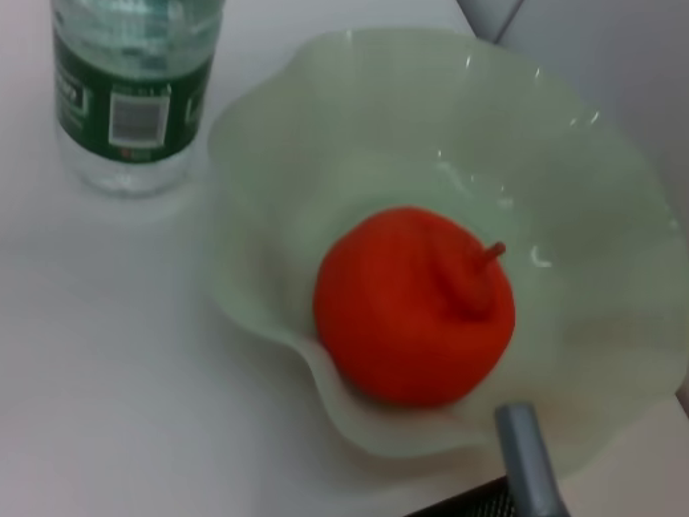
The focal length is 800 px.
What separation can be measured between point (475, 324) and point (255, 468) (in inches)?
4.02

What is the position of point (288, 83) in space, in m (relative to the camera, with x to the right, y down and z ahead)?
(-0.024, -0.075, 0.344)

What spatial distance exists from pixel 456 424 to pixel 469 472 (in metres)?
0.027

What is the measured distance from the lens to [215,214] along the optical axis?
367mm

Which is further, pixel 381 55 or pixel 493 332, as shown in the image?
pixel 381 55

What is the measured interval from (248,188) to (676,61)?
0.666 feet

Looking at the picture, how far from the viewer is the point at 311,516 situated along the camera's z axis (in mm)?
313

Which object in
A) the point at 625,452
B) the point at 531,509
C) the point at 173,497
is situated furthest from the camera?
the point at 625,452

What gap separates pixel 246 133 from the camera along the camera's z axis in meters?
0.332

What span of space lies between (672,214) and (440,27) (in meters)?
0.182

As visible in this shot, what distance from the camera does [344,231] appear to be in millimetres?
376

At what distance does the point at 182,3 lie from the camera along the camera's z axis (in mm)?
271

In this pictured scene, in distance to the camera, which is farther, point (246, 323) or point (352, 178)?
point (352, 178)

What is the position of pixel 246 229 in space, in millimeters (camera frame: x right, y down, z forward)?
(-44, -13, 364)

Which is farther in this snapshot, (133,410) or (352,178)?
(352,178)

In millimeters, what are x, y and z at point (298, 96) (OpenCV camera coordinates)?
(-20, -71, 351)

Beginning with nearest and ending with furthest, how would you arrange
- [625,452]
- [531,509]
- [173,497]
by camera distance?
[531,509] → [173,497] → [625,452]

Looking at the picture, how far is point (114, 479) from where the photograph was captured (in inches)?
11.84

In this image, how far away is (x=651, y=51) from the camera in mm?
376

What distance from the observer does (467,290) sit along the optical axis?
1.011ft

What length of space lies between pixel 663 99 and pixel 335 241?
16.8cm

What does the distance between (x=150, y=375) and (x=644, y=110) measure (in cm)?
25.9

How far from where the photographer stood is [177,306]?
34.0 cm
